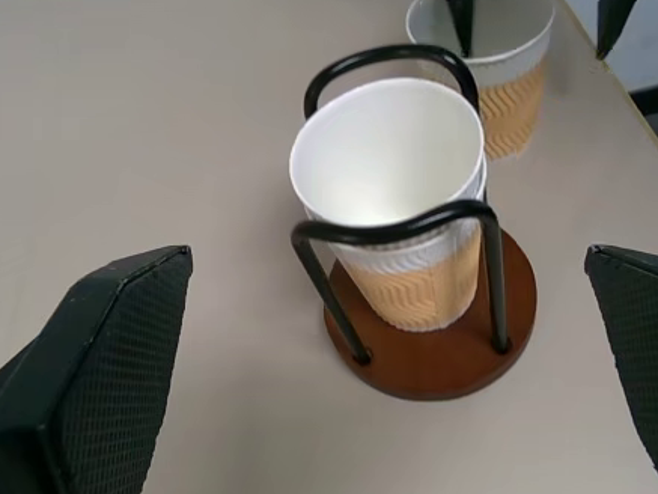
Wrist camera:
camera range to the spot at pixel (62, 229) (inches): 16
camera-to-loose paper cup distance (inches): 11
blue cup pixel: no blue cup in this image
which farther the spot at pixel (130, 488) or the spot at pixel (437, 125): spot at pixel (437, 125)
